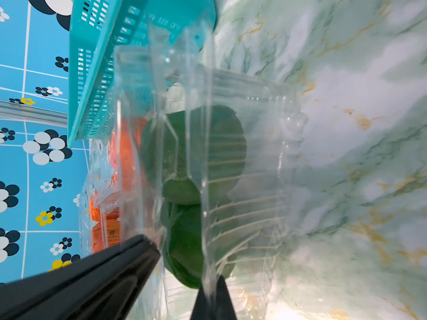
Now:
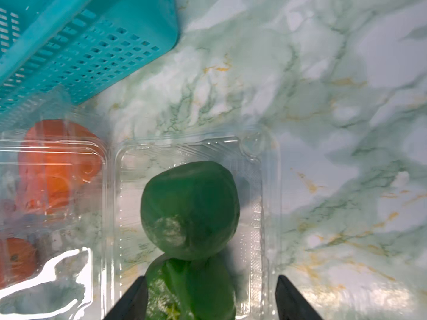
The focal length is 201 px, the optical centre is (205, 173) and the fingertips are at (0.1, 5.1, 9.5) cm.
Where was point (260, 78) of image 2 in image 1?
[293, 21]
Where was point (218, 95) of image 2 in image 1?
[252, 56]
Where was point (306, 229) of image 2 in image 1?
[361, 177]
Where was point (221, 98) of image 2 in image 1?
[255, 59]
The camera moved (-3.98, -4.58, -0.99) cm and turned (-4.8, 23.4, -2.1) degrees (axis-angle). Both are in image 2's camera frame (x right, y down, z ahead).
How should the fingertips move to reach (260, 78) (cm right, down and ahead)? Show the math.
Match in image 1: (293, 21)
Lens distortion: small
Without the rotation = (293, 21) rotated by (4.8, -23.4, 2.1) degrees = (214, 11)
Disparity in y = 11 − 78 = -67 px
Pixels from centre = 11 − 173 = -162 px
Depth = (focal length × move down − pixels from centre × move ahead) ÷ disparity = (201 × (-4.58) − (-162) × (-0.99)) ÷ (-67) = (-920.58 − 160.38) ÷ (-67) = -1080.96 ÷ (-67) = 16.1 cm
Right of the camera ≈ 4.4 cm
Down from the camera ≈ -7.1 cm
From the fingertips = (right, down, depth) − fingertips = (4.4, -7.1, 16.1) − (0.1, 5.1, 9.5) = (4.3, -12.2, 6.6) cm
Between the fingers? no
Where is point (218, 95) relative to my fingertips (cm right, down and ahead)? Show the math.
Match in image 1: (252, 56)
Lens distortion: small
Without the rotation = (252, 56) rotated by (4.8, -23.4, 2.1) degrees = (174, 35)
Disparity in y = 35 − 95 = -60 px
Pixels from centre = 35 − 173 = -138 px
Depth = (focal length × move down − pixels from centre × move ahead) ÷ disparity = (201 × (-4.58) − (-138) × (-0.99)) ÷ (-60) = (-920.58 − 136.62) ÷ (-60) = -1057.2 ÷ (-60) = 17.6 cm
Right of the camera ≈ 1.2 cm
Down from the camera ≈ -6.5 cm
From the fingertips = (right, down, depth) − fingertips = (1.2, -6.5, 17.6) − (0.1, 5.1, 9.5) = (1.1, -11.6, 8.1) cm
Between the fingers? no
